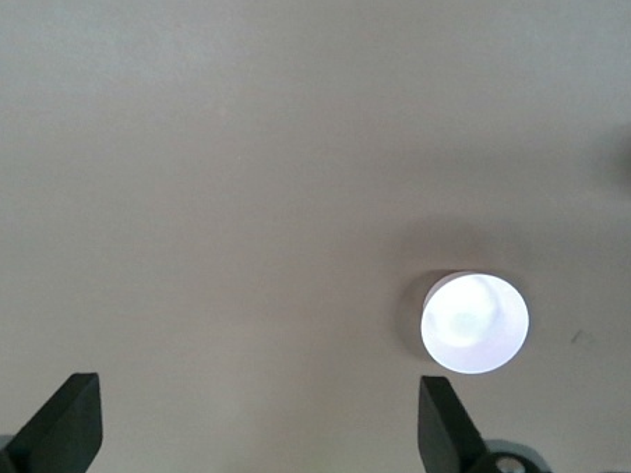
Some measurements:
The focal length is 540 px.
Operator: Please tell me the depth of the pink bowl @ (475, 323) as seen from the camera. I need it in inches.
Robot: 26.2 inches
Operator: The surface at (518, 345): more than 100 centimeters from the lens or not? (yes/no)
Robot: no
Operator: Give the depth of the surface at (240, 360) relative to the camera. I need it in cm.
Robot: 67.9 centimeters
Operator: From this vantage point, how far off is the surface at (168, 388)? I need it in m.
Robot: 0.689 meters
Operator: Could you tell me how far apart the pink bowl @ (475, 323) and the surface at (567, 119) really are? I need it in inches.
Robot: 10.1 inches
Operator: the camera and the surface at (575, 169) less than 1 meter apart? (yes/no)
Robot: yes
